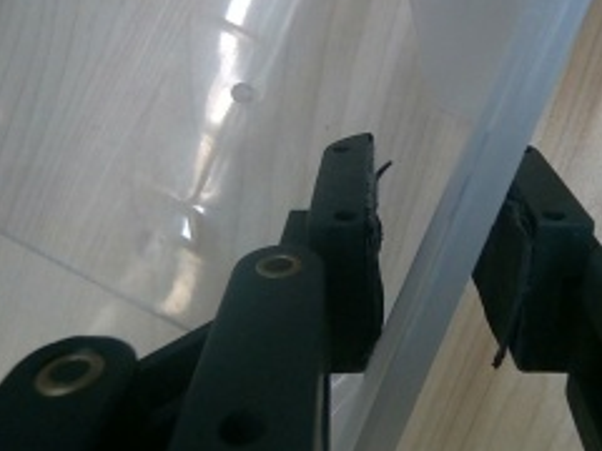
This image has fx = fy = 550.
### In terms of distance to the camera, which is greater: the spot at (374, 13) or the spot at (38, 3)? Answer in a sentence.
Measured from the camera, the farther of the spot at (374, 13) and the spot at (38, 3) is the spot at (38, 3).

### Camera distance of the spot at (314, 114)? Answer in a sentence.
In camera coordinates, the spot at (314, 114) has a depth of 6.4 in.

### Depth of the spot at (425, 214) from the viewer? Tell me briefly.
The spot at (425, 214) is at a depth of 6.1 in.

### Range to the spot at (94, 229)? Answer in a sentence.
From the lens, the spot at (94, 229) is about 7.2 in away.

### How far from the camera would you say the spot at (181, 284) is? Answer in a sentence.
The distance between the lens and the spot at (181, 284) is 6.9 in.

